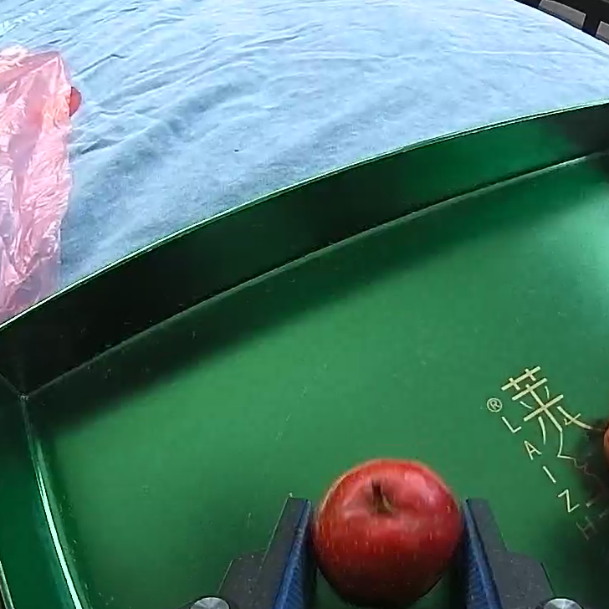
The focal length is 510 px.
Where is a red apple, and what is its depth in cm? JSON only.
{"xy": [390, 520], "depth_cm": 9.7}
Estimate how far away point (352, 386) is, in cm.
14.8
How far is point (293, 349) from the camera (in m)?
0.15
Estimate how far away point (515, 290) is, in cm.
16.8
